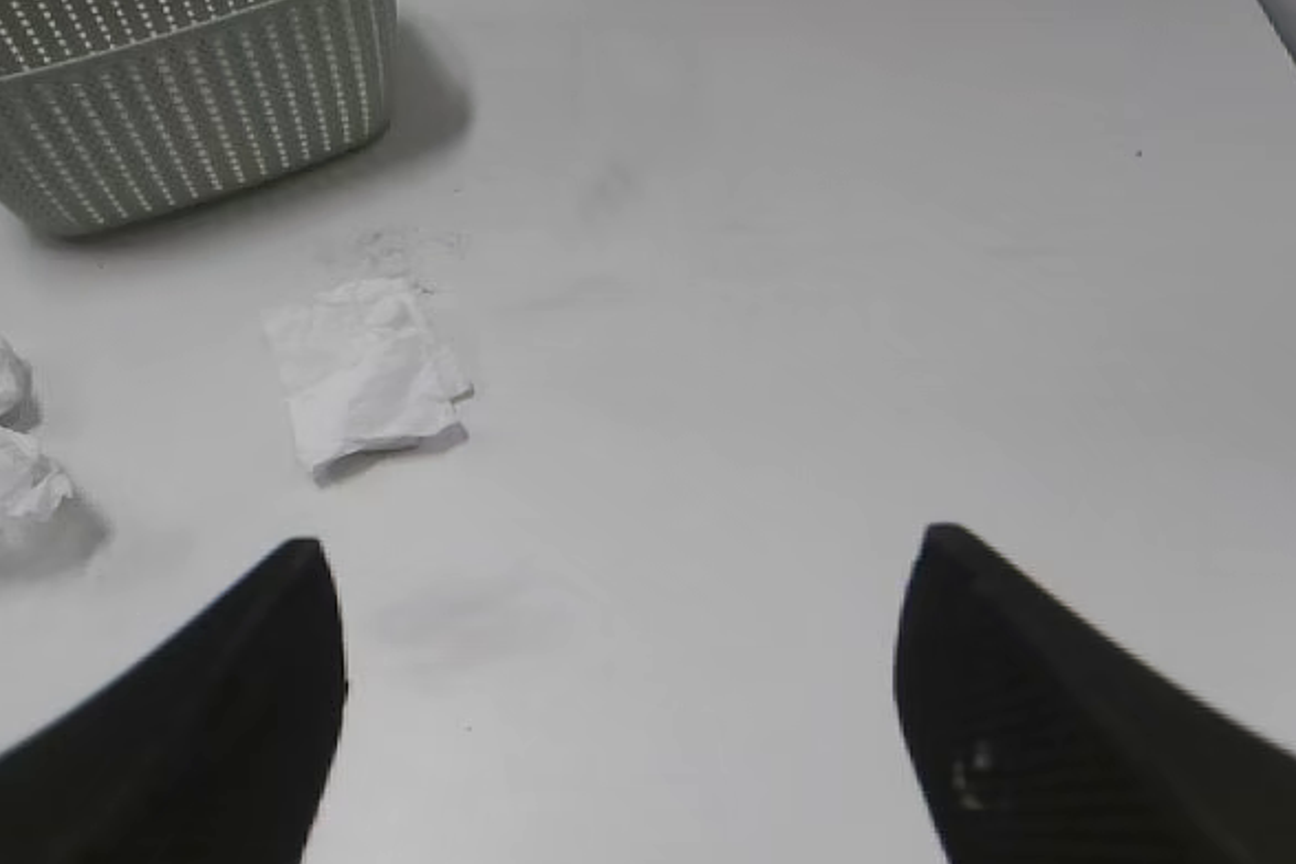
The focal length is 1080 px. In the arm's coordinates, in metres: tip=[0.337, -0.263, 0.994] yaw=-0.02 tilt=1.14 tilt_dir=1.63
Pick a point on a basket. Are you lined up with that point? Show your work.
Basket: pixel (137, 62)
Where the gripper would land if lowered vertically: below the picture
Error right in the picture ≈ -0.202 m
Error up in the picture ≈ 0.319 m
Picture right, in the arm's axes = (cos(yaw), sin(yaw)) = (cos(-0.02), sin(-0.02)) = (1.000, -0.020)
Picture up, in the arm's axes = (-sin(yaw), cos(yaw)) = (0.020, 1.000)
Move = error right × picture right + error up × picture up = -0.202 × (1.000, -0.020) + 0.319 × (0.020, 1.000) = (-0.196, 0.323) m
Goal = tip + move = (0.337, -0.263) + (-0.196, 0.323) = (0.141, 0.060) m
Length of the move = √((-0.196)² + 0.323²) = 0.378 m
Lined up (within 0.02 m)? 0.378 ≥ 0.02, so no
